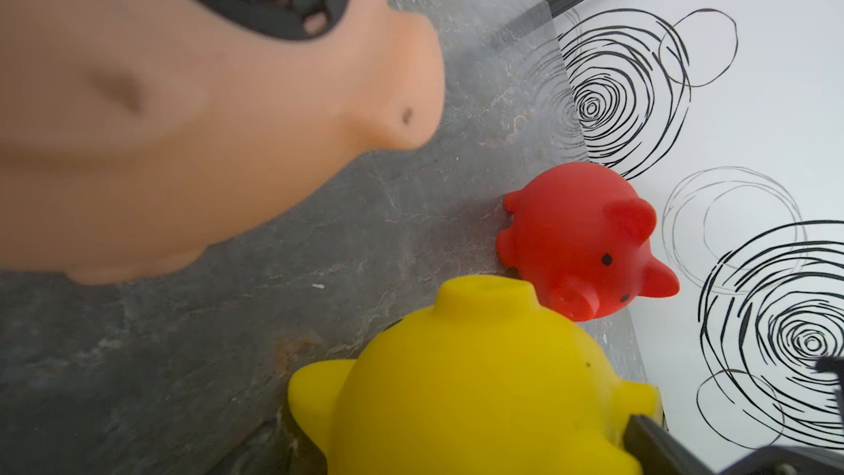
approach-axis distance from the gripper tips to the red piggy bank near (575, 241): 6 in
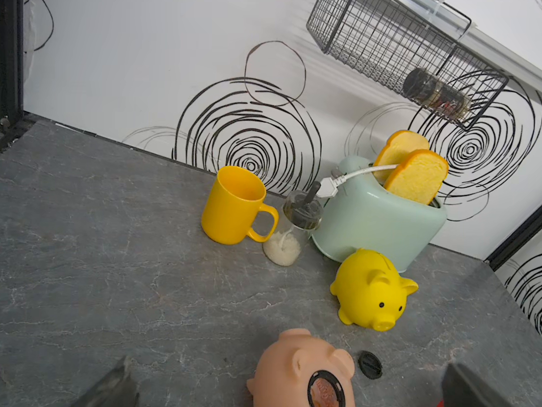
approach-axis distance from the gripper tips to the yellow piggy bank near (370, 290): 12 in
